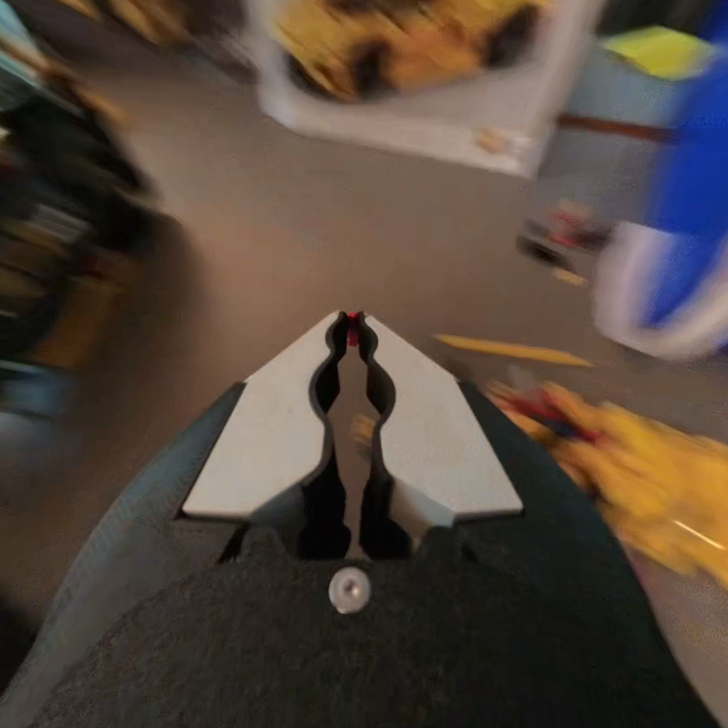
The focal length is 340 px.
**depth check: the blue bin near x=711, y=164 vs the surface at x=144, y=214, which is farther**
surface at x=144, y=214

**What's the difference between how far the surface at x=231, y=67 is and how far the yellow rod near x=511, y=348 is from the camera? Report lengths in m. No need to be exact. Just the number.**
0.19

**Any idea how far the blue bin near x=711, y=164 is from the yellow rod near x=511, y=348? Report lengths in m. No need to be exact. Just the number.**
0.15

